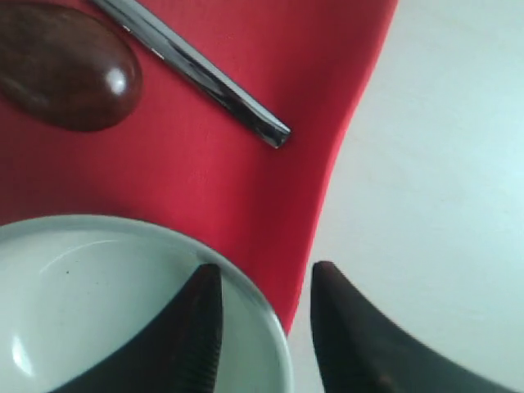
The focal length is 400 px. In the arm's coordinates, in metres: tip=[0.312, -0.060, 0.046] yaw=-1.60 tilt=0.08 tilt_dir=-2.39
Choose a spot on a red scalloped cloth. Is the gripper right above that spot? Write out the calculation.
Red scalloped cloth: at (205, 181)
Spot straight below the gripper: (255, 209)
Offset right in the image ≈ -0.021 m
Offset up in the image ≈ 0.012 m
Image right, in the arm's axes = (cos(yaw), sin(yaw)) = (cos(-1.60), sin(-1.60)) = (-0.029, -1.000)
Image up, in the arm's axes = (-sin(yaw), cos(yaw)) = (1.000, -0.029)
Move = offset right * image right + offset up * image up = -0.021 * (-0.029, -1.000) + 0.012 * (1.000, -0.029) = (0.013, 0.021) m
Target = tip + move = (0.312, -0.060) + (0.013, 0.021) = (0.325, -0.039) m
Distance to move = sqrt(0.013^2 + 0.021^2) = 0.025 m
Lined up (within 0.02 m)? 0.025 >= 0.02, so no
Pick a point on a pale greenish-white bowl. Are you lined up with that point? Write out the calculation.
Pale greenish-white bowl: at (98, 311)
Spot straight below the gripper: (255, 209)
Offset right in the image ≈ -0.064 m
Offset up in the image ≈ -0.038 m
Image right, in the arm's axes = (cos(yaw), sin(yaw)) = (cos(-1.60), sin(-1.60)) = (-0.029, -1.000)
Image up, in the arm's axes = (-sin(yaw), cos(yaw)) = (1.000, -0.029)
Move = offset right * image right + offset up * image up = -0.064 * (-0.029, -1.000) + (-0.038) * (1.000, -0.029) = (-0.036, 0.065) m
Target = tip + move = (0.312, -0.060) + (-0.036, 0.065) = (0.276, 0.005) m
Distance to move = sqrt((-0.036)^2 + 0.065^2) = 0.074 m
Lined up (within 0.02 m)? 0.074 >= 0.02, so no
